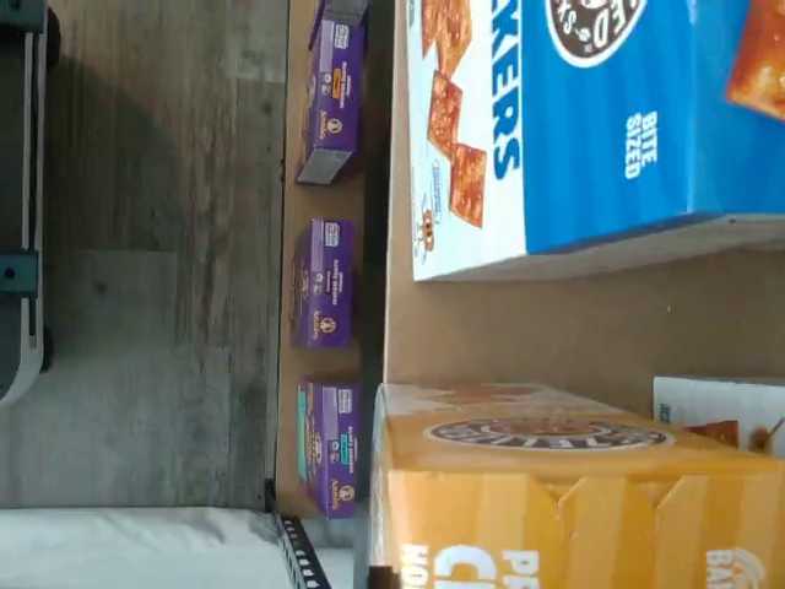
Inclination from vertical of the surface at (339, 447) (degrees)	88 deg
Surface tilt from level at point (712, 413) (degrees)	90 deg
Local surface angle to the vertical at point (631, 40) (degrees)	2 deg
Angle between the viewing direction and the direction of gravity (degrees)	13 deg
